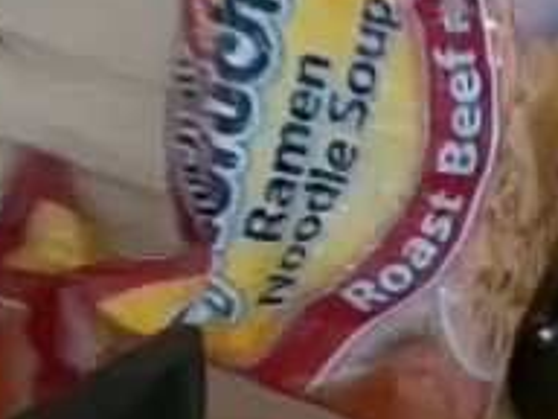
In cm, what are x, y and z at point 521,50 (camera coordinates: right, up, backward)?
(5.1, 3.3, -19.5)

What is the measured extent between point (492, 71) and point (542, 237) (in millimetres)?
43

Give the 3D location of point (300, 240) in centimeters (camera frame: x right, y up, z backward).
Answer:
(0.5, -0.6, -18.7)

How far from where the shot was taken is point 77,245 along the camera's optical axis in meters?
0.235

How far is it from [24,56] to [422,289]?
0.118m

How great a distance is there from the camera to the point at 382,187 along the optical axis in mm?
186

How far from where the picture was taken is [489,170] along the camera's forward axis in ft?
0.637

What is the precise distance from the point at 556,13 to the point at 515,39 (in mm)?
14

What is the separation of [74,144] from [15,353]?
0.221 feet

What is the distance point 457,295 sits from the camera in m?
0.203

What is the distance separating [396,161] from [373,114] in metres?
0.010

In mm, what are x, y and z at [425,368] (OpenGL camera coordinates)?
(33, -35, -210)

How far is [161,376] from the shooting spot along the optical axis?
0.092 meters

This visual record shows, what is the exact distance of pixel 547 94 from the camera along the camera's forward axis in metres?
0.200

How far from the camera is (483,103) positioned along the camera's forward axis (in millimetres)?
190

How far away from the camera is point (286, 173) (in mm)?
183

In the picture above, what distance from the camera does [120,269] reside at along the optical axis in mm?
208
